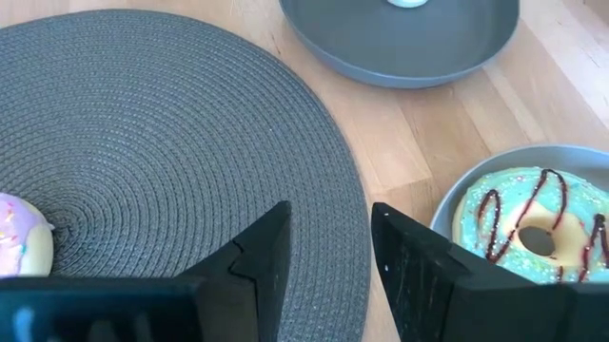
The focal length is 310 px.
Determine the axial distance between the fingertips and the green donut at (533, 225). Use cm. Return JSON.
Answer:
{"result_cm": 5.1}
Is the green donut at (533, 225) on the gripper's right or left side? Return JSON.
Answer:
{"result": "right"}
